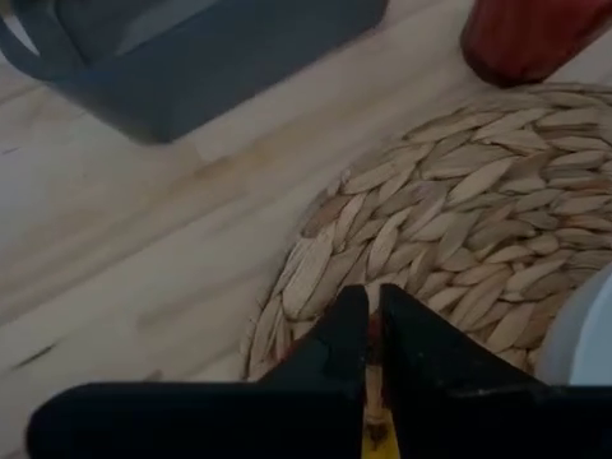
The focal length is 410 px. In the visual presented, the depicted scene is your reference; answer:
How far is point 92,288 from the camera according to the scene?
0.221m

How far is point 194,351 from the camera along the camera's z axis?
8.40 inches

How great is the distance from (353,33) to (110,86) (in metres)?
0.139

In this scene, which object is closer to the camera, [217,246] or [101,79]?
[101,79]

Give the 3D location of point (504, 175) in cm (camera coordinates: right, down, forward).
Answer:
(10.8, -2.9, 21.6)

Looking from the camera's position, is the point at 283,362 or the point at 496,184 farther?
the point at 496,184

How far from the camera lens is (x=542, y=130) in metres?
0.220

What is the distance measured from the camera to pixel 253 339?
0.210 m

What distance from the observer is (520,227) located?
20.8cm

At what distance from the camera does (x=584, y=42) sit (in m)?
0.193

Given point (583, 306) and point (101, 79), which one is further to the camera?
point (101, 79)

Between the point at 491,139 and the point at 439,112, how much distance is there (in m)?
0.034

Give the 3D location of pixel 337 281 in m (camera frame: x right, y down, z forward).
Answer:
(0.016, 0.026, 0.208)

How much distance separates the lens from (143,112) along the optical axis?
0.199m

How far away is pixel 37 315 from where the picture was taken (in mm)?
219

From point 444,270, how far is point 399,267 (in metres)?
0.023

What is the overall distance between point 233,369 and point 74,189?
129 millimetres

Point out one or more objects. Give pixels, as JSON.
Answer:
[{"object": "slit", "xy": [372, 324]}]
